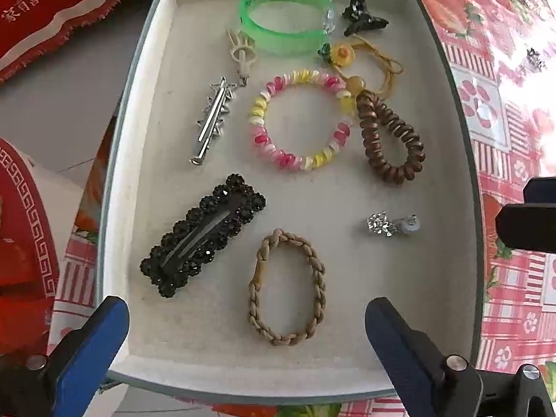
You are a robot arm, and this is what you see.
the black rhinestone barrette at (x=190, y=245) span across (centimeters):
2.7
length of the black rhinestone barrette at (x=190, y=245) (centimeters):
7.9
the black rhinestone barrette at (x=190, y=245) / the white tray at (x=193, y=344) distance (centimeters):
5.8
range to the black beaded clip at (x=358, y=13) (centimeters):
18.0
